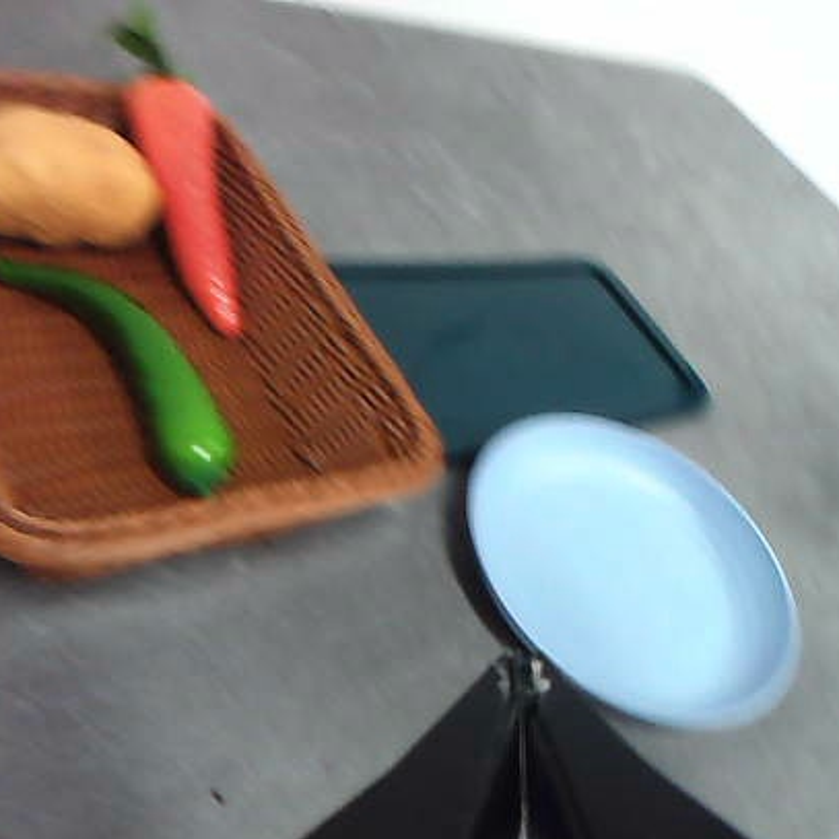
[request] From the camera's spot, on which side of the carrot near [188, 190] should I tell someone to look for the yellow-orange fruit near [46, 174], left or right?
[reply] left
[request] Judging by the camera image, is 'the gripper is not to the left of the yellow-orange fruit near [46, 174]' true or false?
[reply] true
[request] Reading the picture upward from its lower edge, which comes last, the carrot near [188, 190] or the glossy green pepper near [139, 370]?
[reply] the carrot
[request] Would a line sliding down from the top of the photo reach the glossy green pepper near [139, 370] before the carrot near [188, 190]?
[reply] no
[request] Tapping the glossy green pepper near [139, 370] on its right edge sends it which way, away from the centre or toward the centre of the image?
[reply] away from the centre
